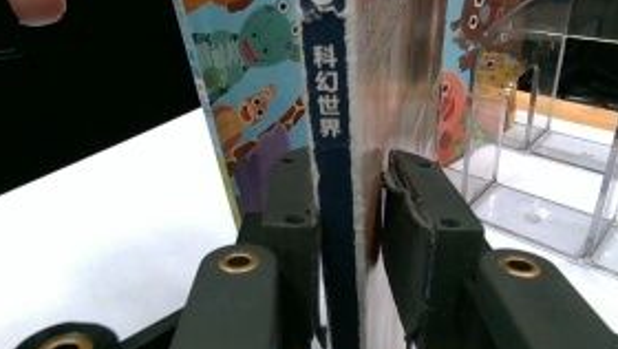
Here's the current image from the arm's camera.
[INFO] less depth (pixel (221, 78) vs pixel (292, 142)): Pixel (221, 78).
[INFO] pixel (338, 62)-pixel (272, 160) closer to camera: Pixel (338, 62).
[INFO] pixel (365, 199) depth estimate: 7.7 cm.
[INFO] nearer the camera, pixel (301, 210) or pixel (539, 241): Pixel (301, 210).
